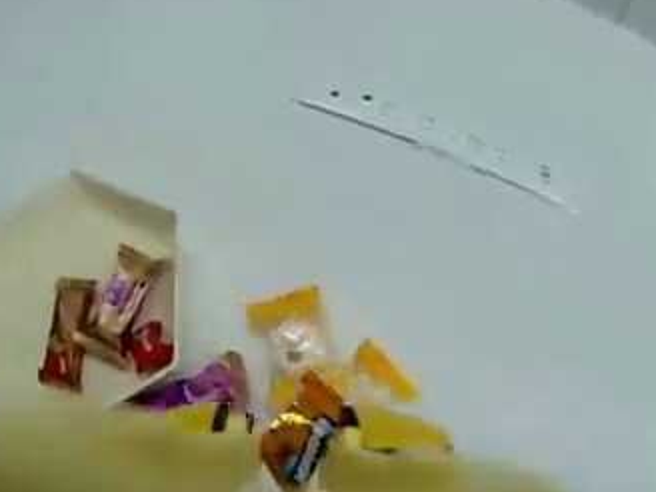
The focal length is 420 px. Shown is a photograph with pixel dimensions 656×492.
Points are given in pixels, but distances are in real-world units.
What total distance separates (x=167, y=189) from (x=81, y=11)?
0.47m

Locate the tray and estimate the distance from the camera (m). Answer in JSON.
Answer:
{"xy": [5, 311], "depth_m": 0.260}

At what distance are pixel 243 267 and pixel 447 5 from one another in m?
0.53

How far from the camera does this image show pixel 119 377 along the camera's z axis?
0.25 meters

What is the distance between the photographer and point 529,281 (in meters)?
0.31

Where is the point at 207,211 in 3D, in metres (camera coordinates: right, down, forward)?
(-0.098, -0.028, 0.331)

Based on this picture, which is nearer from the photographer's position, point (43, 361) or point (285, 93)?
point (43, 361)

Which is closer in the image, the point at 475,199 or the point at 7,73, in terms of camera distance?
the point at 475,199

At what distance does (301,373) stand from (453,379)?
0.345ft

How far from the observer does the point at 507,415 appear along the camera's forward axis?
0.26 m

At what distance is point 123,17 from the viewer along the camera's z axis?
0.51m

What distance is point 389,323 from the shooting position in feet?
0.95

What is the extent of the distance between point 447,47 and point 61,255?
49.6 centimetres

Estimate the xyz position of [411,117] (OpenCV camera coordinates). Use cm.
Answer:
(8.5, -12.8, 40.5)

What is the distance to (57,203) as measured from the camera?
0.30 metres

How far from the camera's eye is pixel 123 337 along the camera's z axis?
252 millimetres

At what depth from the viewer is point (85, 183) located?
303 mm

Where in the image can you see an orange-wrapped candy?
[299,445]

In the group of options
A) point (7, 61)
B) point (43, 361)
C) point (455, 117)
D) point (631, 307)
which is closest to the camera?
point (43, 361)
